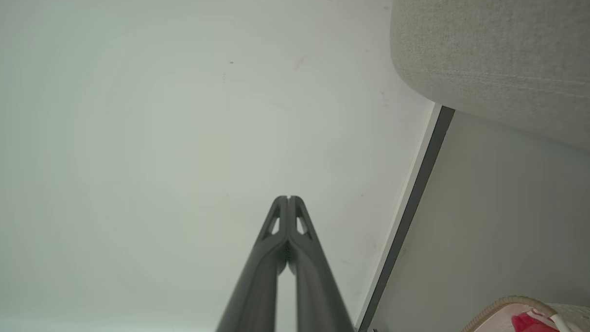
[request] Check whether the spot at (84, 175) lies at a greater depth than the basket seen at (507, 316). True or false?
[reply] true
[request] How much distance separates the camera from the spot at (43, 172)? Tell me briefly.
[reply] 0.619 meters.
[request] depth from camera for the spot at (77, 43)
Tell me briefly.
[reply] It's about 0.524 meters away.
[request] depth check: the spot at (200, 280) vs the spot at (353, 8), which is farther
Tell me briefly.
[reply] the spot at (200, 280)
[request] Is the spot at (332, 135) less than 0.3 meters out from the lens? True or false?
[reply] false
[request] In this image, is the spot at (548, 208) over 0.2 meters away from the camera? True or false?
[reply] true
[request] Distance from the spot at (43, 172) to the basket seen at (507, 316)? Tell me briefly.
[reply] Roughly 1.087 meters.
